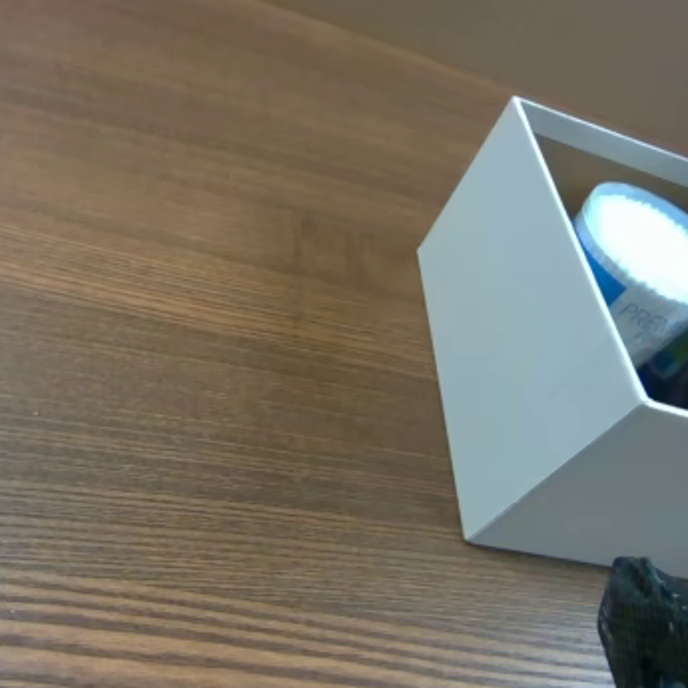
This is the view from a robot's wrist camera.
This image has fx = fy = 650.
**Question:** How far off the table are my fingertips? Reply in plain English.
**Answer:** To bring its tips level with the table, the hand must descend 12.6 cm.

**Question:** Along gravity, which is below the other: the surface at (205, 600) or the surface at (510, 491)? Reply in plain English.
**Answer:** The one that's lower is the surface at (205, 600).

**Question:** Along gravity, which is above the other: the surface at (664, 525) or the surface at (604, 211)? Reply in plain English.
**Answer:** Of the surface at (664, 525) and the surface at (604, 211), the surface at (604, 211) is higher.

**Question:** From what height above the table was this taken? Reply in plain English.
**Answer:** The camera is 21.6 cm above the table.

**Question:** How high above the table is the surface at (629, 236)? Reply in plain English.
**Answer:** Measured up from the table, the surface at (629, 236) is at 8.2 cm.

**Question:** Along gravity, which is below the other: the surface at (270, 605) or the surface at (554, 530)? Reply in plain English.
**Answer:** Of the surface at (270, 605) and the surface at (554, 530), the surface at (270, 605) is lower.

